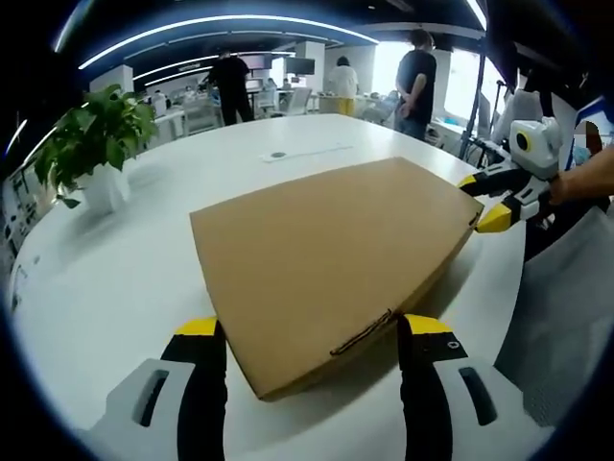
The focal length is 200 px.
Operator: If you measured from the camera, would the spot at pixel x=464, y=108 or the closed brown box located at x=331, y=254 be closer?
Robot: The closed brown box located at x=331, y=254 is closest.
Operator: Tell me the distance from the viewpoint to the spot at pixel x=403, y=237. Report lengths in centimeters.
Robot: Roughly 13.4 centimeters from the viewpoint.
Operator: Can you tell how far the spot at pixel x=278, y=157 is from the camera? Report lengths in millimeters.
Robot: It's roughly 502 millimeters from the lens.
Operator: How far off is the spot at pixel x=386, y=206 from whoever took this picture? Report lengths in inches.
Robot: It's roughly 6.4 inches from the lens.
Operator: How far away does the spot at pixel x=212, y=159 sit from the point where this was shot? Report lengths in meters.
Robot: 0.500 meters or so.
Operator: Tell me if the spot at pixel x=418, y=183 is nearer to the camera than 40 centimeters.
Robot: yes
